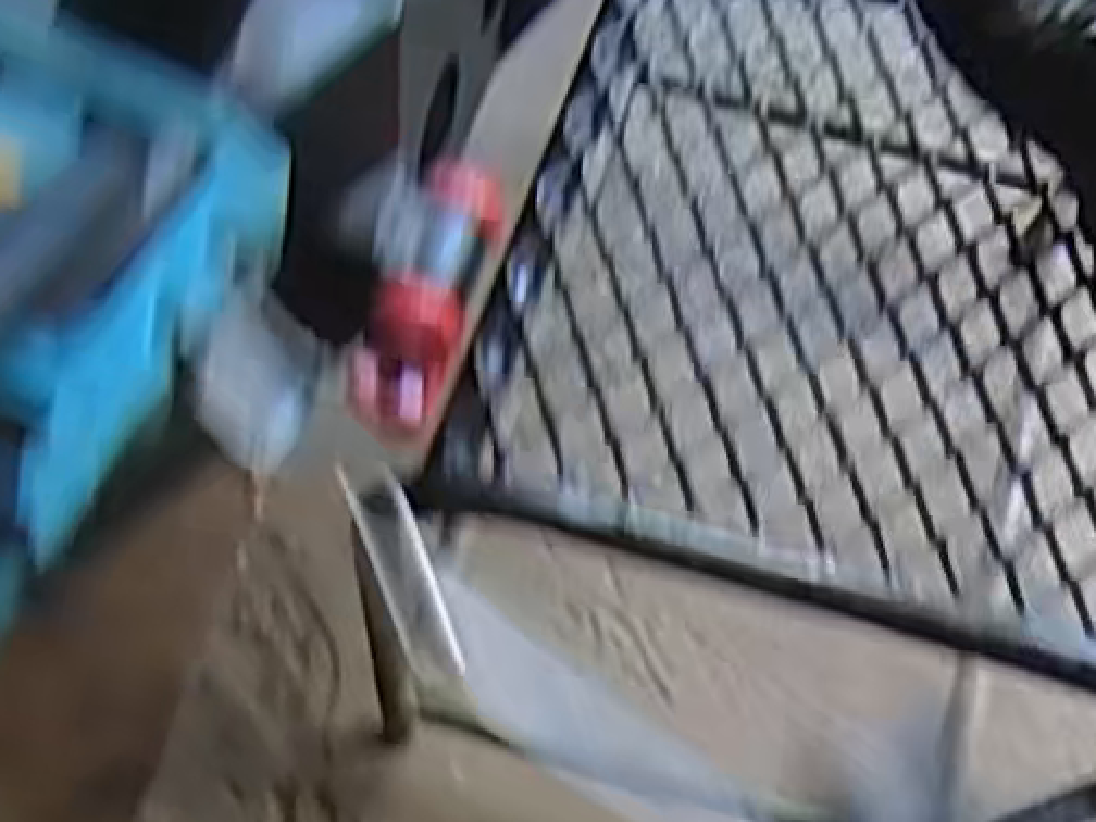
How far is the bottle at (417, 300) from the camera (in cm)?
48.0
